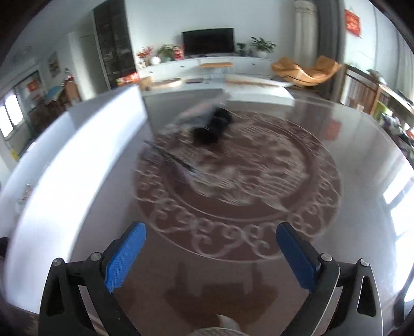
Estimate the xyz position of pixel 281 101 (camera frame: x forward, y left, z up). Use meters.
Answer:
(0.377, -0.199, 0.210)

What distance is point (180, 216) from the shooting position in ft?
0.61

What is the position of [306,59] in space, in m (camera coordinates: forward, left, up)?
(1.599, -1.505, 1.812)

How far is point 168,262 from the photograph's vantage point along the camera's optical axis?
0.485ft

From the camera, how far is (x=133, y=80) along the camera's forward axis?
2231 mm

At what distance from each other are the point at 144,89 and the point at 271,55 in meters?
2.22

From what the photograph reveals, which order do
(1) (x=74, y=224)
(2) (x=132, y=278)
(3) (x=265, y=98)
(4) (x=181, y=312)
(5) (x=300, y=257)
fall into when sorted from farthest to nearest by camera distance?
(3) (x=265, y=98) → (1) (x=74, y=224) → (2) (x=132, y=278) → (4) (x=181, y=312) → (5) (x=300, y=257)

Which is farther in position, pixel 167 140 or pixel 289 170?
pixel 167 140

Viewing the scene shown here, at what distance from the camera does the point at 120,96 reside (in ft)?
0.87

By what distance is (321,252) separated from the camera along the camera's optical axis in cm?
13.5

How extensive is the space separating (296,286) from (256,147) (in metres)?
0.21

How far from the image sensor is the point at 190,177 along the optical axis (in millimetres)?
223

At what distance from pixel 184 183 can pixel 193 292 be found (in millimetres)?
139

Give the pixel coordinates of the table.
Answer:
(349, 160)

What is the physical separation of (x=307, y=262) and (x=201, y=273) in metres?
0.11

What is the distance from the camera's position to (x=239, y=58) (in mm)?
2011

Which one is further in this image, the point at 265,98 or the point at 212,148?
the point at 265,98

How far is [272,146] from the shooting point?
0.26 metres
